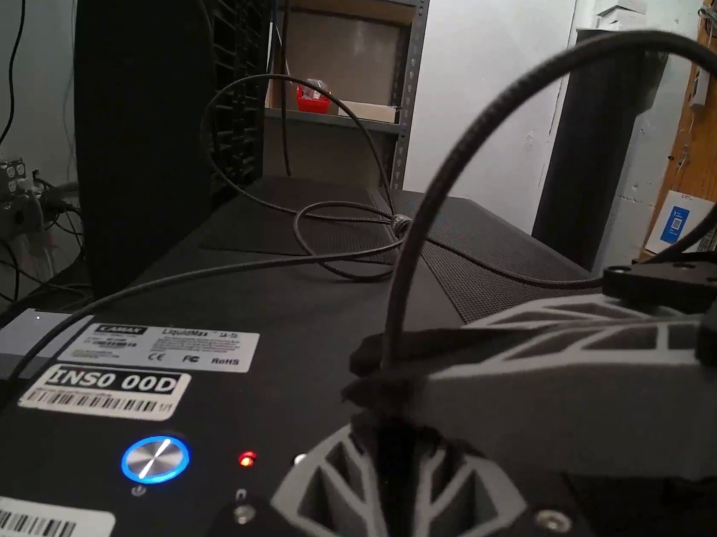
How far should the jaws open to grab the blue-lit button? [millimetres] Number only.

18

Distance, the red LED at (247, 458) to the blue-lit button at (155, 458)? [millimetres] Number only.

24

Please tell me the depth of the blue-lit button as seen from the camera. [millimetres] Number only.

105

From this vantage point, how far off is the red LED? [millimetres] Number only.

112

